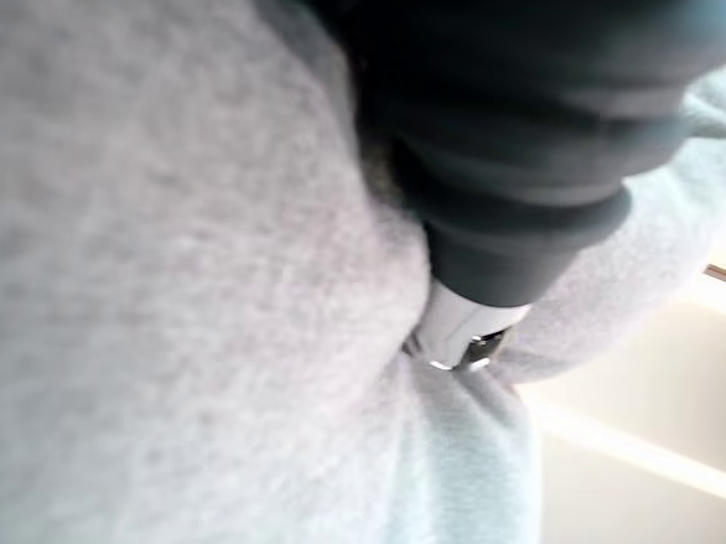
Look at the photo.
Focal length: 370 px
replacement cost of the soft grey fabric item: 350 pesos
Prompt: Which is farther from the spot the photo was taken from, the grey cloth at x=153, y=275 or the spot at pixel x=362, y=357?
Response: The spot at pixel x=362, y=357.

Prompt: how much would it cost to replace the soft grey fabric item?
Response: it would cost 350 pesos to replace.

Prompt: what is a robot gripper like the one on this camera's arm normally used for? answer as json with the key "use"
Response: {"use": "grasping and moving objects"}

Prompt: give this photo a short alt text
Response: blurry close-up of a black ribbed part pressed into soft grey fabric

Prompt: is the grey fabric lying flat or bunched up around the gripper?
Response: bunched up and bulging

